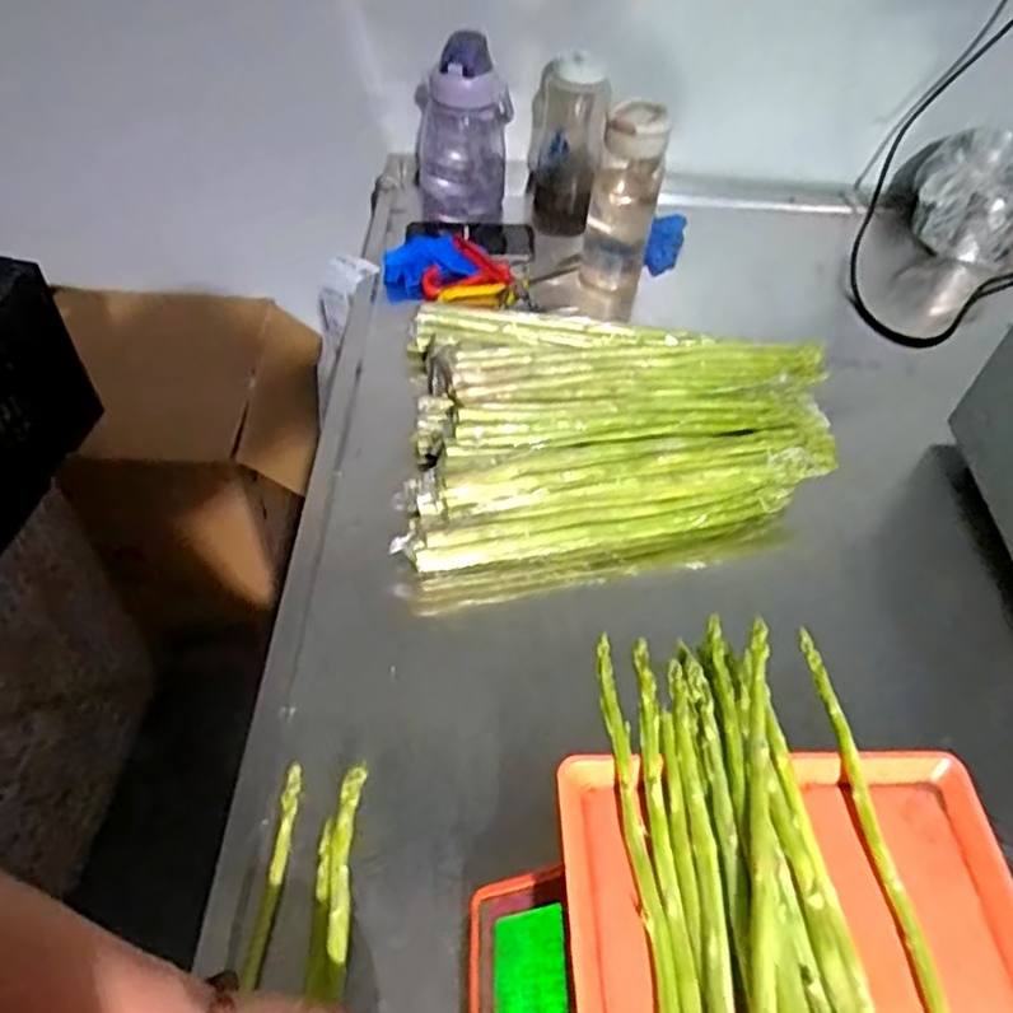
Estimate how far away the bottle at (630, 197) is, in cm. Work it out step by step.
Edge pixels: (645, 100), (600, 318)
Actual span ≈ 25.6 cm
Apparent span = √((645 - 600)² + (318 - 100)²) = 223 px
Focal length ≈ 780 px
Distance from the camera = focal length × actual span / apparent span = 780 × 25.6 / 223 = 89.5 cm
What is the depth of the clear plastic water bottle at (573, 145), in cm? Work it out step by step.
Edge pixels: (581, 52), (545, 235)
Actual span ≈ 24.2 cm
Apparent span = √((581 - 545)² + (235 - 52)²) = 187 px
Distance from the camera = focal length × actual span / apparent span = 780 × 24.2 / 187 = 100.9 cm
